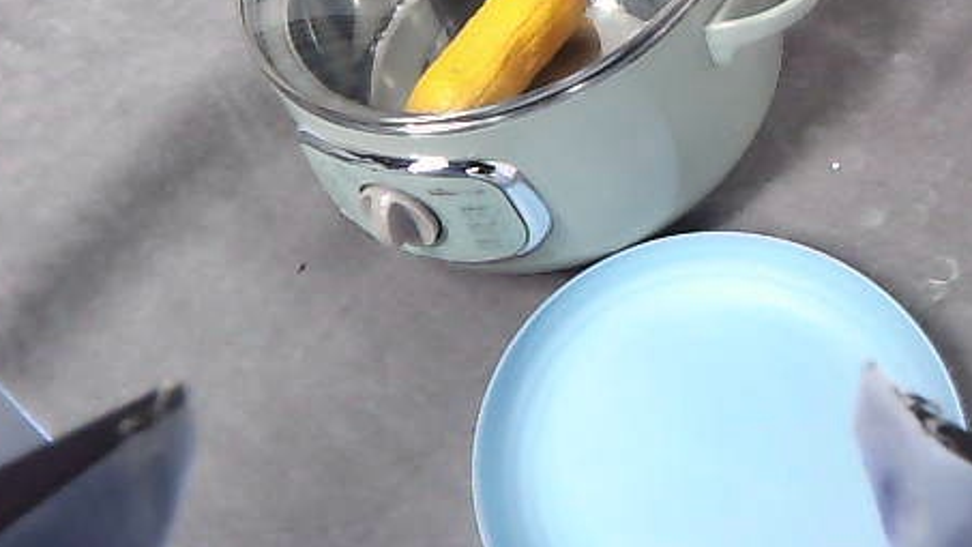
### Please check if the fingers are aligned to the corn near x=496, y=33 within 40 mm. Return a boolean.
true

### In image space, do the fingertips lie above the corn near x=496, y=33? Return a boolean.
false

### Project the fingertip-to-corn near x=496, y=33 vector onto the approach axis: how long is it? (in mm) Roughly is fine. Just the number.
351

